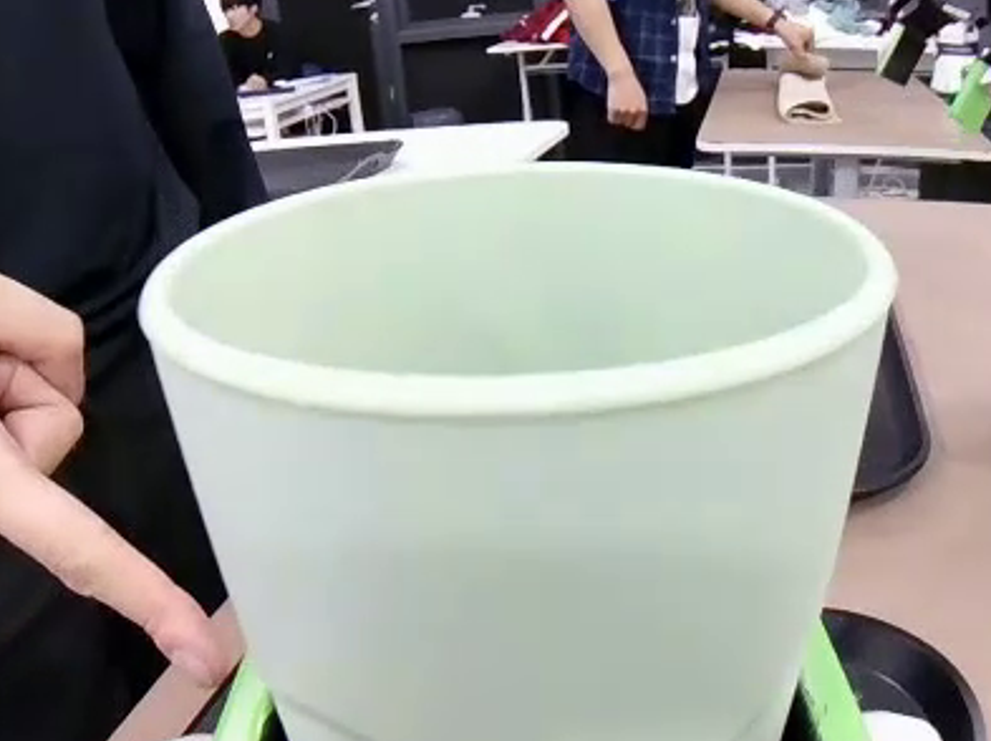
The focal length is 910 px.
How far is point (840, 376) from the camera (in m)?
0.077
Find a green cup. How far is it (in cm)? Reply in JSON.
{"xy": [513, 480], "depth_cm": 6.8}
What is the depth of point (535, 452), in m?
0.067
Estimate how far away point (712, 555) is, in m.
0.077
